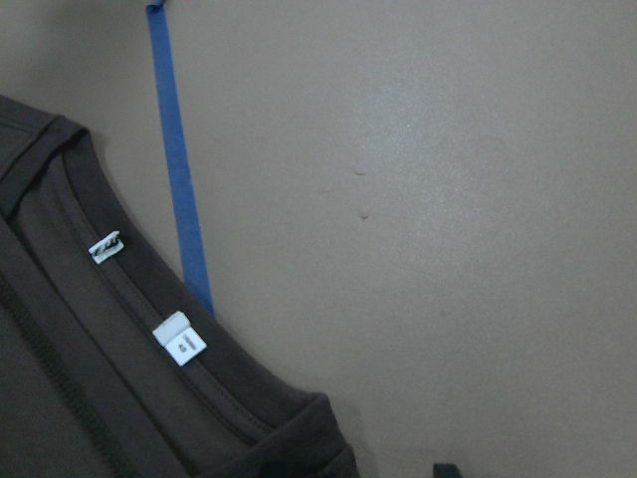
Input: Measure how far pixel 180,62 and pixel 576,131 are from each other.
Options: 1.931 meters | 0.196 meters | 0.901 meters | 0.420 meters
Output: 0.196 meters
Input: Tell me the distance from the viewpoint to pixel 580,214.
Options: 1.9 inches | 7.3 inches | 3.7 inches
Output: 7.3 inches
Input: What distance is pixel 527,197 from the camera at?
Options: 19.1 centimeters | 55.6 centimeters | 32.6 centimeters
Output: 19.1 centimeters
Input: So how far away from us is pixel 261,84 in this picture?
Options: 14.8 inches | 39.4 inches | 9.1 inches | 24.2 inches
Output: 9.1 inches
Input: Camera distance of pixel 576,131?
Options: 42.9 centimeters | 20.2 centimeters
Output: 20.2 centimeters
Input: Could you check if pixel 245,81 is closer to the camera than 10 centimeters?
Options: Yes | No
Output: No
